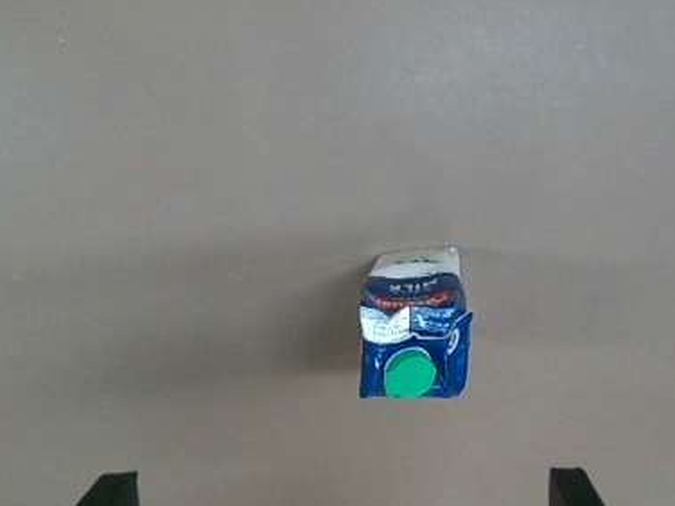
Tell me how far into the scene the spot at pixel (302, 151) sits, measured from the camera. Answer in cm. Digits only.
62.8
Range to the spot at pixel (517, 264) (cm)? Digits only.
62.9
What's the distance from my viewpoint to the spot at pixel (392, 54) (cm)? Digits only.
60.5
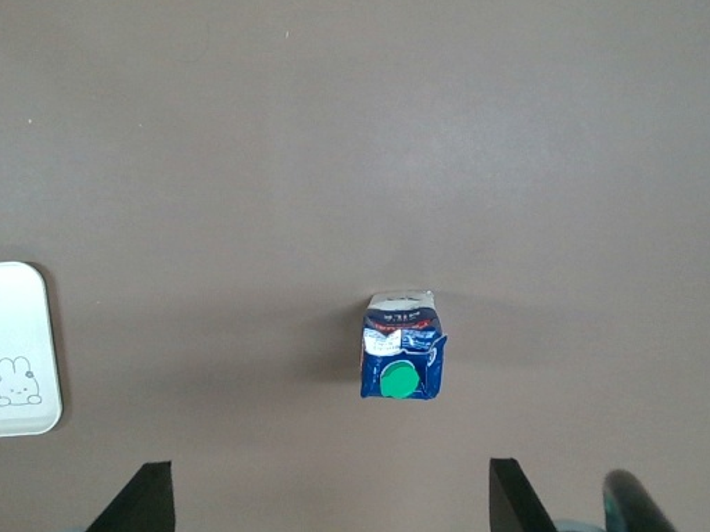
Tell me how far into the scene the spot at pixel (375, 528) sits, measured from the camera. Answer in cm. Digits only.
68.9
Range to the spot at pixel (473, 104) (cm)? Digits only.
62.4
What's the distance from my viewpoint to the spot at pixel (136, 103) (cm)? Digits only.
64.2
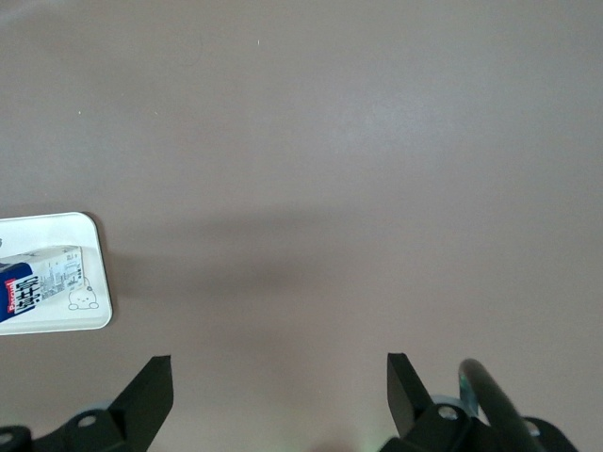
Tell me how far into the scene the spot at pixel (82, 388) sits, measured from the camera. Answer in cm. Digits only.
71.9
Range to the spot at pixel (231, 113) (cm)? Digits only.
59.6
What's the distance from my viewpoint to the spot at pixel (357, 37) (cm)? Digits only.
55.9
